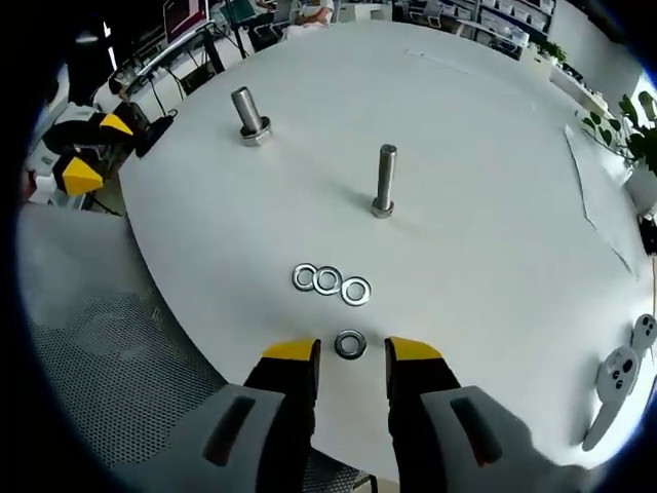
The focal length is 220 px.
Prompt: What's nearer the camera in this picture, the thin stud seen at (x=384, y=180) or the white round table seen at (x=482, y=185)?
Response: the thin stud

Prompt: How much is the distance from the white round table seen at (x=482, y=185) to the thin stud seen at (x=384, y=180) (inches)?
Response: 4.3 in

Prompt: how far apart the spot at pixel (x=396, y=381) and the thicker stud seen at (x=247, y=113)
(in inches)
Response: 9.4 in

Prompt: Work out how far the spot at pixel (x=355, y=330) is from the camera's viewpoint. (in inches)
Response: 5.0 in

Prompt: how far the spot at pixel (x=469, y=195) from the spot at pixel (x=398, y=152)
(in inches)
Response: 2.9 in

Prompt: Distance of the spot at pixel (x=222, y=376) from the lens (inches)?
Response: 4.7 in

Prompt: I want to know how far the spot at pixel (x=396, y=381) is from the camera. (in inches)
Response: 2.7 in

